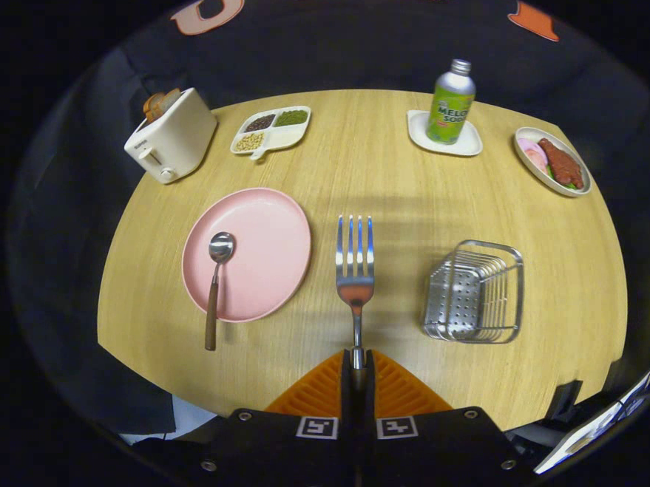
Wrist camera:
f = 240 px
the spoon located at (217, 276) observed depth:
30.2 centimeters
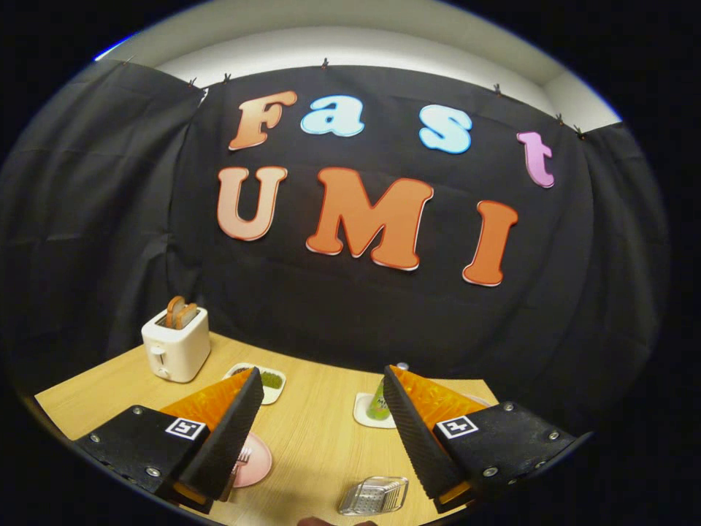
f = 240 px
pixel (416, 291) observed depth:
76.1 centimeters
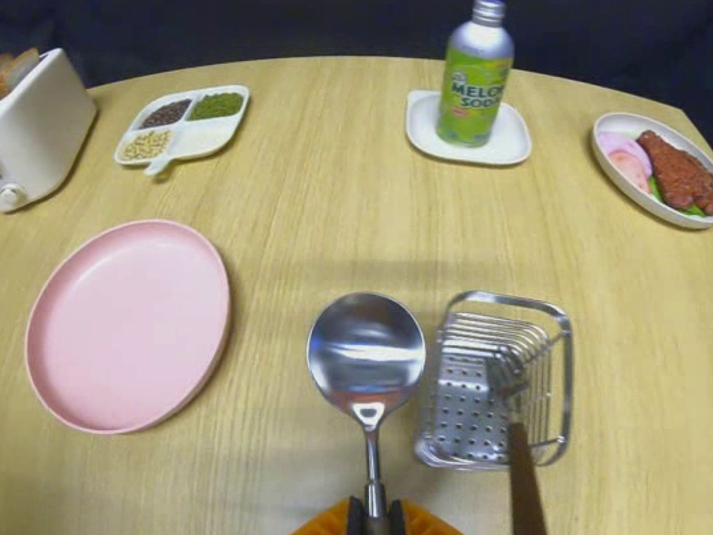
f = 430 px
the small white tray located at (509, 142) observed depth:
45.2 centimeters
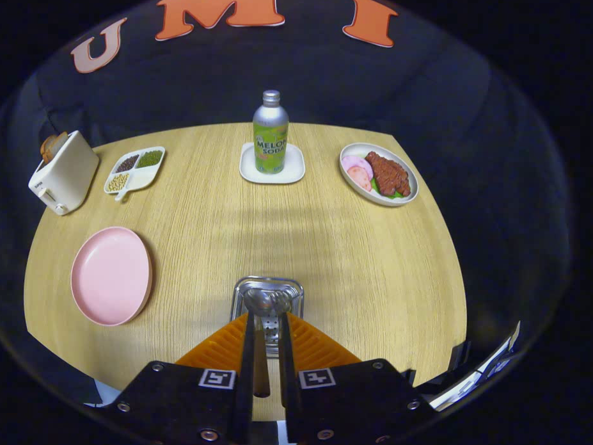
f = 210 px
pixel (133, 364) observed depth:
17.9 centimeters
